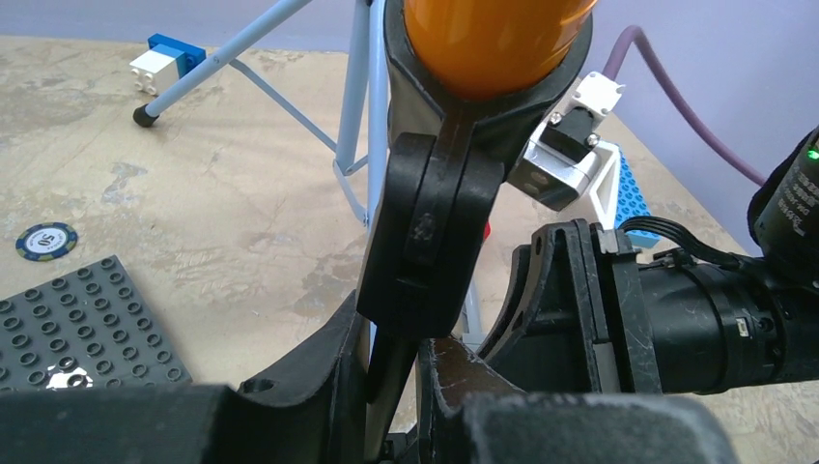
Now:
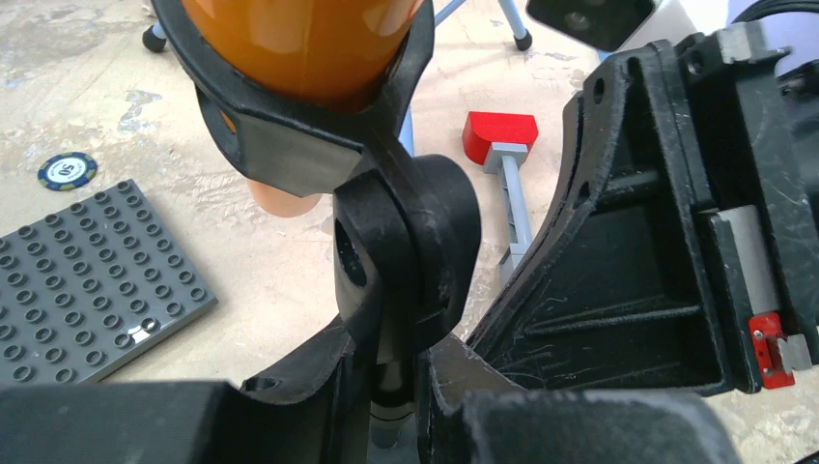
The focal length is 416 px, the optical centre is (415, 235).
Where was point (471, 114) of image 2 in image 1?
hidden
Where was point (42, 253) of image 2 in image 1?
[19, 329]
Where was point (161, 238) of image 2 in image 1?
[142, 316]
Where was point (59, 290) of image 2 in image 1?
[34, 367]
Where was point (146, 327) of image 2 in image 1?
hidden
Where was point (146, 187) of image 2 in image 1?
[126, 260]
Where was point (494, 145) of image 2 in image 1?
hidden
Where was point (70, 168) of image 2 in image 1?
[51, 239]
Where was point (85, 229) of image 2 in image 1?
[65, 305]
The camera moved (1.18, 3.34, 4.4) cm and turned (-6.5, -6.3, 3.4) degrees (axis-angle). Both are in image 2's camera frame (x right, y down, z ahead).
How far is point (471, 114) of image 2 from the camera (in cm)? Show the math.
Match in image 1: hidden, so can't triangulate
Depth ≈ 38.2 cm
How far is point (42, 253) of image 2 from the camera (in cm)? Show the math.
Match in image 1: (19, 329)
Lens distortion: small
Without the rotation = (19, 329) rotated by (6.5, 6.3, -3.4) degrees = (109, 294)
Shift in x = 109 - 42 = 67 px
Pixels from centre = 109 - 415 = -306 px
Depth = (focal length · move right - pixels from centre · move ahead) / shift = (416 · 1.18 - (-306) · 4.4) / 67 = (490.88 - (-1346.4)) / 67 = 1837.28 / 67 = 27.4 cm
